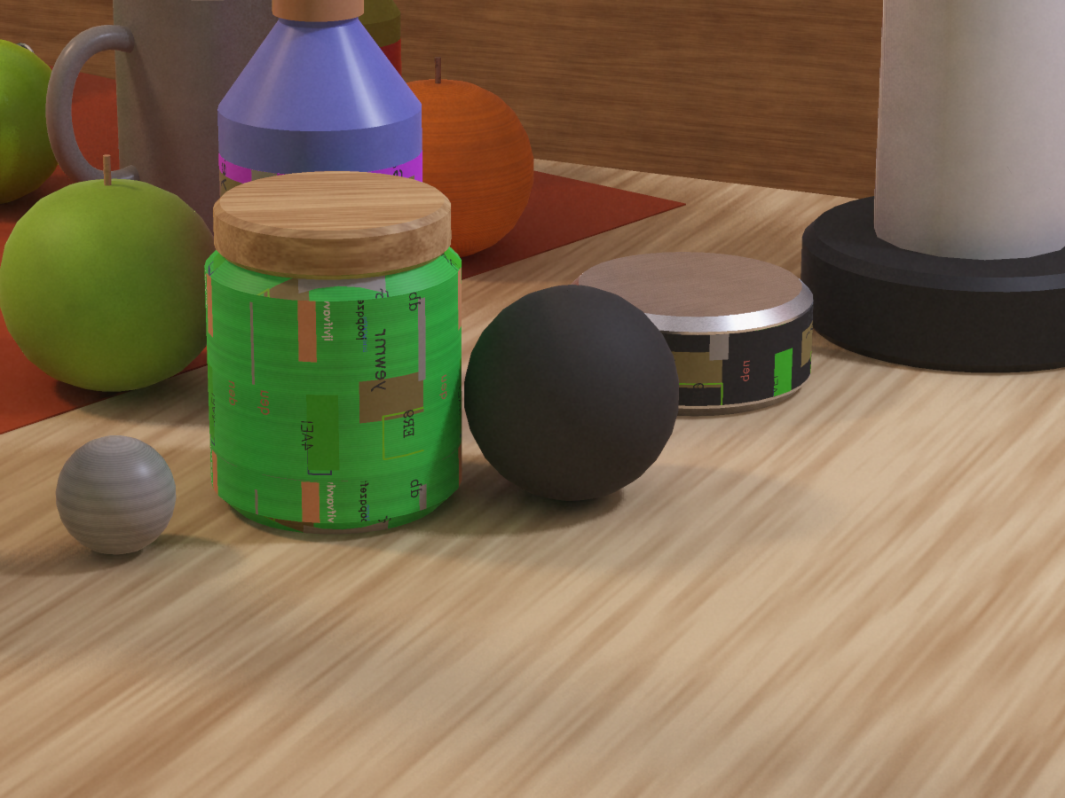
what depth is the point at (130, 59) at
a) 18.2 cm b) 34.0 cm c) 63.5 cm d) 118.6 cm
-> d)
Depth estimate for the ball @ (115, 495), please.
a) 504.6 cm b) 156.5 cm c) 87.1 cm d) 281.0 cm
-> c)
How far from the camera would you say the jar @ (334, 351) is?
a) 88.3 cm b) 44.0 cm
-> a)
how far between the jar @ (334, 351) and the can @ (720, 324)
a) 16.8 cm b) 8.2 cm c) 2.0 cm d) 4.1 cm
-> a)
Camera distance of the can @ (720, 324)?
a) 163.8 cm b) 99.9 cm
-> b)
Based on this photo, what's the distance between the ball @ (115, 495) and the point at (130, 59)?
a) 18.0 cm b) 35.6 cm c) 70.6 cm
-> b)
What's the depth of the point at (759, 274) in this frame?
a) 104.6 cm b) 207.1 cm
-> a)
